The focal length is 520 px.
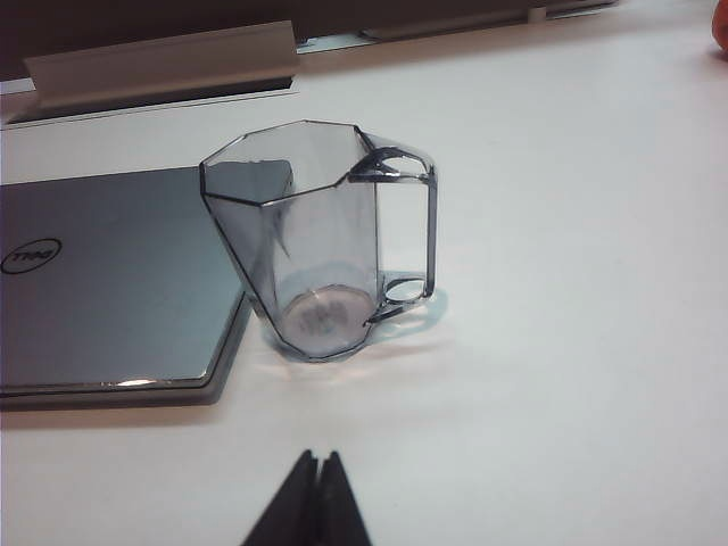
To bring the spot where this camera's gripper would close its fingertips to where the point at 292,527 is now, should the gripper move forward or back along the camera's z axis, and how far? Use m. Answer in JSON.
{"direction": "back", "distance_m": 0.018}

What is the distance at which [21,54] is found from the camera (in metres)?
0.723

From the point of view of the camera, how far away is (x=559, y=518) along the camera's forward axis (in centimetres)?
19.5

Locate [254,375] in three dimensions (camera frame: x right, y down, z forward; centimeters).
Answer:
(-6.1, 5.5, 27.0)

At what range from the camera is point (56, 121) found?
0.640 m

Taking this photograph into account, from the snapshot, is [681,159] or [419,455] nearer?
[419,455]

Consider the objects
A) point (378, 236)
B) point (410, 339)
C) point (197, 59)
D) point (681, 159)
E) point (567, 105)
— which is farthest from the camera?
point (197, 59)

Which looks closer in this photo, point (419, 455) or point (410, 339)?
point (419, 455)

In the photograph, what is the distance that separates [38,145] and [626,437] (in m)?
0.640

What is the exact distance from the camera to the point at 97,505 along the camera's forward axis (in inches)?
8.80

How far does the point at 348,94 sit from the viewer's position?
576 mm

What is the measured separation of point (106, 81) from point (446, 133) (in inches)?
20.20

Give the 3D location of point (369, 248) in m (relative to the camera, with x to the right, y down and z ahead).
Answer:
(-0.001, -0.011, 0.244)

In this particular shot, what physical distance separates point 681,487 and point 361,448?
127 mm

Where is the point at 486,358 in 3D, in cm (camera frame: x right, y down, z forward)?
(5.8, 4.4, 25.9)

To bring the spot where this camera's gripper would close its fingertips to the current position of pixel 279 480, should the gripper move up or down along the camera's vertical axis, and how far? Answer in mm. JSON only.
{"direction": "down", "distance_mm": 52}

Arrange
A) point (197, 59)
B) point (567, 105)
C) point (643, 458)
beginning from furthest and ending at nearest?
1. point (197, 59)
2. point (567, 105)
3. point (643, 458)

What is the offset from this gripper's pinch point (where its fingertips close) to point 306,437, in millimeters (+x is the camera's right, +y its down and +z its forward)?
(-20, 39, 141)

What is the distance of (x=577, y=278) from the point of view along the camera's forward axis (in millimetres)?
296

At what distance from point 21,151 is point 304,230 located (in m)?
0.520

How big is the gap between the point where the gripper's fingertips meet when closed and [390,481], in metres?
0.130

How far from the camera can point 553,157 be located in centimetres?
40.8

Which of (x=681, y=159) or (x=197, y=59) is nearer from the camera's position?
(x=681, y=159)

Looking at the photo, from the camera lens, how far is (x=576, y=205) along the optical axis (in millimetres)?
352

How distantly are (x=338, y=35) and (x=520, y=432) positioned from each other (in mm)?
694

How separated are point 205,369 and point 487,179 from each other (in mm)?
251

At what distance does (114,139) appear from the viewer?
0.564 meters
